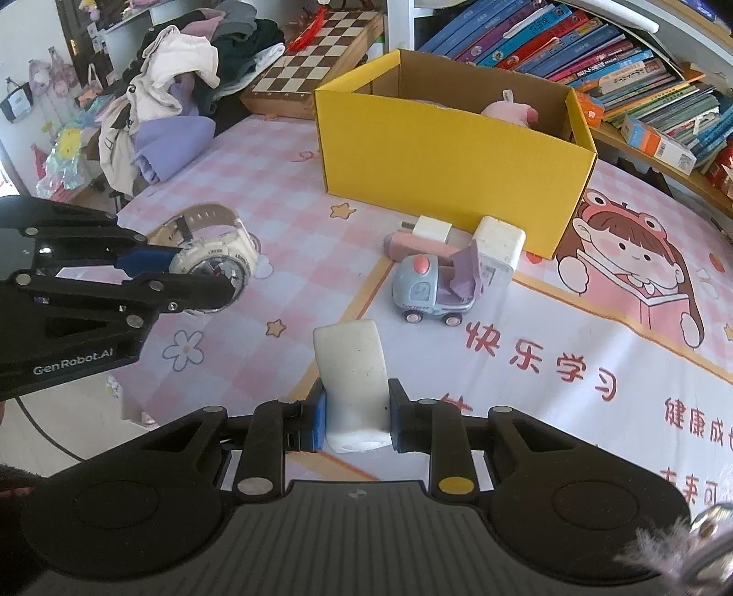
Find the distance between pixel x=615, y=263 and the camera. 276 mm
From pixel x=629, y=161, how far is the white foam block @ x=351, y=367? 830 mm
distance camera pixel x=457, y=35 447 mm
How far from the camera would you say the white foam block @ x=351, y=367 is? 132 mm
closest to cam between pixel x=385, y=350 and pixel x=272, y=282? Pixel x=385, y=350
Need depth of pixel x=225, y=62 from the camera. 447 mm
Please tell me the depth of pixel x=122, y=381 as seen from the camera. 231 mm
I need to know: is pixel x=629, y=161 over 200 mm from the camera? Yes
